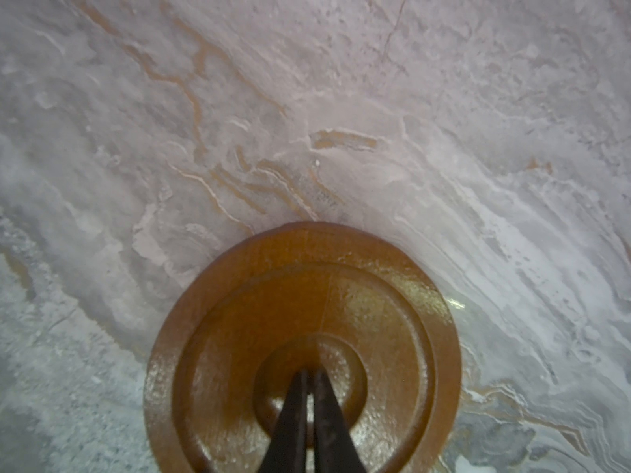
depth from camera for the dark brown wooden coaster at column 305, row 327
Maybe 92mm.
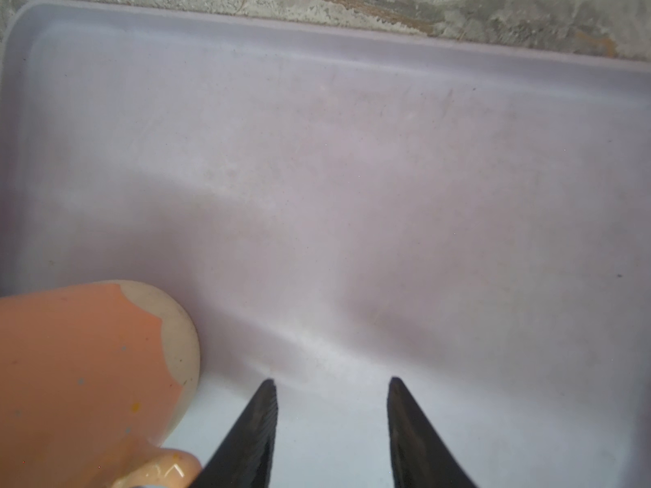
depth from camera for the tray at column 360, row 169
Maybe 134mm.
